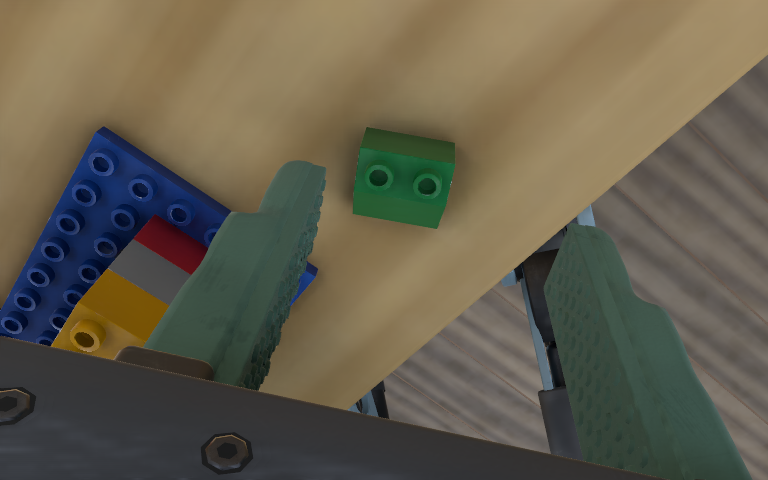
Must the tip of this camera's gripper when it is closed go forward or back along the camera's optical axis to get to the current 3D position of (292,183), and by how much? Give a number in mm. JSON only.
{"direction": "back", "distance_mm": 19}

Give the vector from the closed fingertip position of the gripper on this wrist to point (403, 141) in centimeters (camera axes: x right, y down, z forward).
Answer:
(-0.7, -3.1, 6.0)

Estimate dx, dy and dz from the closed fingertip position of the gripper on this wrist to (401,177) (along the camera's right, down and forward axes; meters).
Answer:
(-0.008, -0.018, 0.054)

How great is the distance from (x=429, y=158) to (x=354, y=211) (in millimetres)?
38

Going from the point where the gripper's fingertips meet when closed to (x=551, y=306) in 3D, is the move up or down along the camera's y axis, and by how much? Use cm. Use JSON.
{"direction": "down", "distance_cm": 1.8}

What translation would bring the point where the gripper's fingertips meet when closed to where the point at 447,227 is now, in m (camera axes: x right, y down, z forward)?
(0.011, -0.002, 0.084)

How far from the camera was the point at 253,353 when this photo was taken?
0.300 ft

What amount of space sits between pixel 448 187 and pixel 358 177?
0.030m

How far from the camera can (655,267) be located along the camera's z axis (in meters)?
1.079

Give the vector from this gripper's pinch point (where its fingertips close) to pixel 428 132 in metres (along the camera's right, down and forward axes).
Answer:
(0.002, -0.035, 0.066)

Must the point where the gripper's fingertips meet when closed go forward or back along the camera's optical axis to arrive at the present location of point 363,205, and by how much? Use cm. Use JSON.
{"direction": "forward", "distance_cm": 6.8}

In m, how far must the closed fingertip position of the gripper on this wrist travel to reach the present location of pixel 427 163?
0.056

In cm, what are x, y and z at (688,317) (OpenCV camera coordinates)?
(54.9, 14.0, 112.5)

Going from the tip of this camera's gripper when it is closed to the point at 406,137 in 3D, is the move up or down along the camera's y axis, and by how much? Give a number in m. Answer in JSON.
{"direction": "up", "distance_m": 0.033}

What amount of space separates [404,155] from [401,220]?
0.032m

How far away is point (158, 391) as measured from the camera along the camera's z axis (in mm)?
63

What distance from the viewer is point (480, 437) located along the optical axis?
132.2cm

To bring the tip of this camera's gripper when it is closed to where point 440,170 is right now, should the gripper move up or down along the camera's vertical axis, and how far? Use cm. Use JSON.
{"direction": "up", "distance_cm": 2.0}

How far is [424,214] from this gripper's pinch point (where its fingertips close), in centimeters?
6.7

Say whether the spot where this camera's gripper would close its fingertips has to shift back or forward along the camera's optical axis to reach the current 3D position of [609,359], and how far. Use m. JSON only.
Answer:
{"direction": "back", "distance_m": 0.043}
